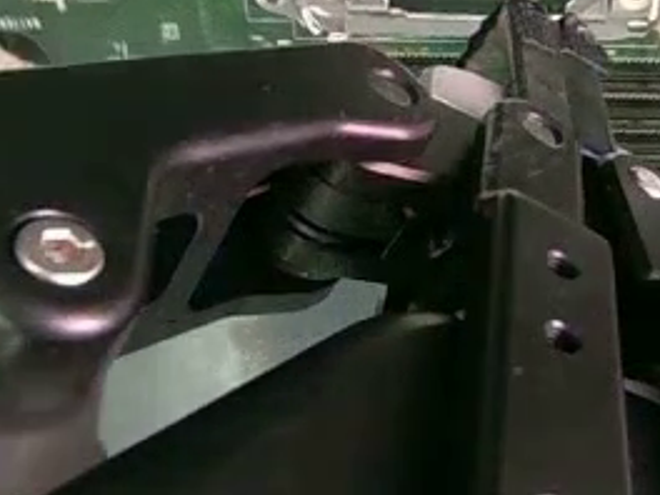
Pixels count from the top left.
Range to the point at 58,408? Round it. About 3 inches
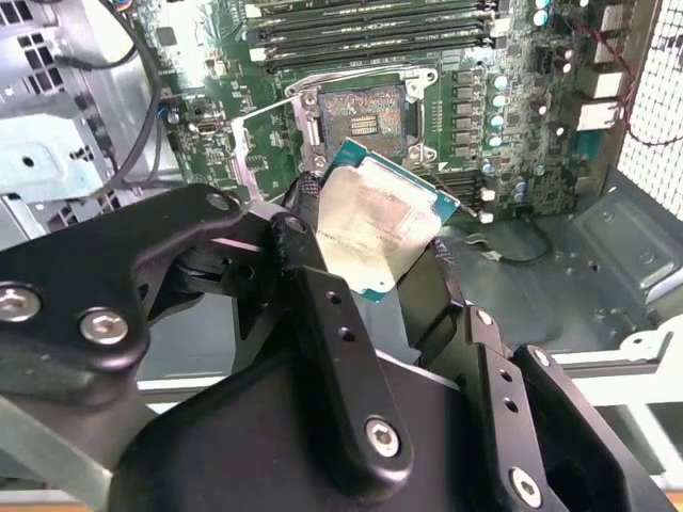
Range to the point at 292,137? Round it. About 12 inches
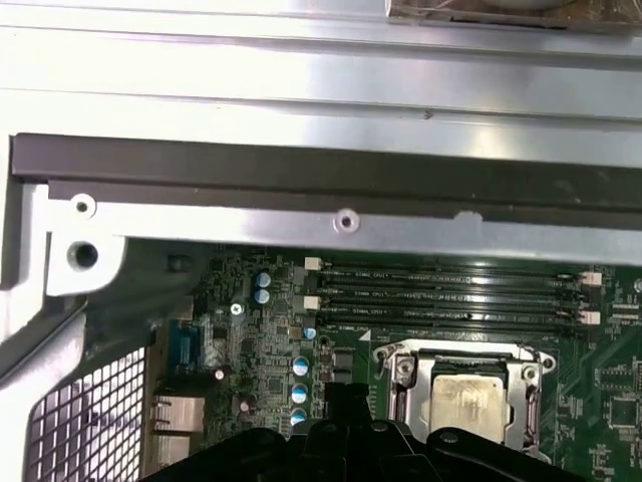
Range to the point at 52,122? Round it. About 10 inches
